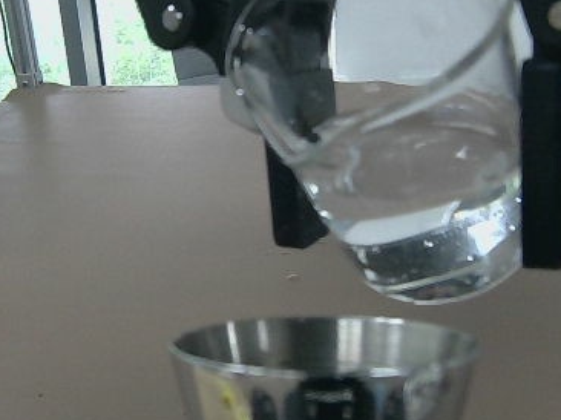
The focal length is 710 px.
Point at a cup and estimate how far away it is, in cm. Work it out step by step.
Location: (371, 62)
Opposite edges: (251, 116), (518, 110)
Apparent span = sqrt((518 - 251)**2 + (116 - 110)**2) = 267 px
Real span ~ 4.7 cm
Distance = focal length * real span / apparent span = 710 * 4.7 / 267 = 12.5 cm
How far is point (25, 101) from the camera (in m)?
1.108
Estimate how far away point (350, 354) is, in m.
0.213
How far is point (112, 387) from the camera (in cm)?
45.1
